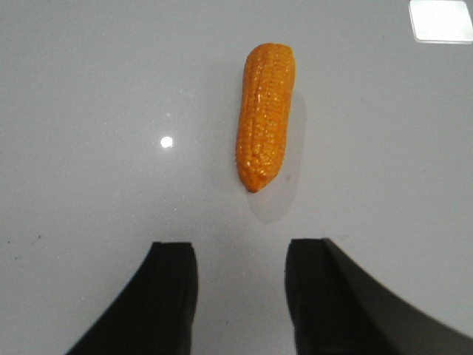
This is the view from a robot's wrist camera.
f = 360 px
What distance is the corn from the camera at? approximately 29.6 cm
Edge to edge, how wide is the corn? approximately 3.7 cm
